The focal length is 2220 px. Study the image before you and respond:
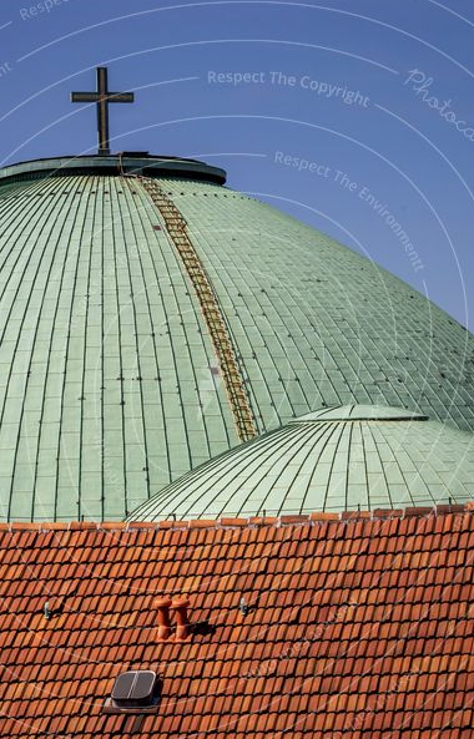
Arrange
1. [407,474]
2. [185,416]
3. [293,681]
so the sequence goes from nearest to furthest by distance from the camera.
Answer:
[293,681], [407,474], [185,416]

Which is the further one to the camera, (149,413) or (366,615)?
(149,413)

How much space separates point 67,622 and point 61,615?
0.53 feet

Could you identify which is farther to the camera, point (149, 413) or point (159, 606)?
point (149, 413)

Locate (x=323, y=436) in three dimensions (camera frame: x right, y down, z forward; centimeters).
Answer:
(165, 128, 4229)

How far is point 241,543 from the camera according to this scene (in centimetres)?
3138

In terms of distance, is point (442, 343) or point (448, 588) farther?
point (442, 343)

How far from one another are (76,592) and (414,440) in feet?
41.1

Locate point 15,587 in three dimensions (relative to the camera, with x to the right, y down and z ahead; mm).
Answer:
(-3138, 3093, 31401)

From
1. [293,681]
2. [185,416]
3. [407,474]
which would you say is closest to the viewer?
[293,681]

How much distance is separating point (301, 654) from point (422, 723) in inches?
81.6

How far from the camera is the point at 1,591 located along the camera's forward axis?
103 feet

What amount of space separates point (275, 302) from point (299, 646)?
23.2 m

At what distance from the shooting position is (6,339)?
5012 cm

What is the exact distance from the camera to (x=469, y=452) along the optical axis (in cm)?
4253

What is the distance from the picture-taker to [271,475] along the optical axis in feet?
134

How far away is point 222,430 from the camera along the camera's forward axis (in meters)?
47.7

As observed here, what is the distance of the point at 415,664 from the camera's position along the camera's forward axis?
28919mm

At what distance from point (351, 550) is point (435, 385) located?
22.0 metres

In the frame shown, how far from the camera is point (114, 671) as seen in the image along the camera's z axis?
29927 millimetres

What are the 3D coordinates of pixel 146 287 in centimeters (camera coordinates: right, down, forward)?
(-210, -191, 5154)

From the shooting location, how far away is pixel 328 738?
1116 inches

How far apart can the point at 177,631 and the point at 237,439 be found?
57.9ft
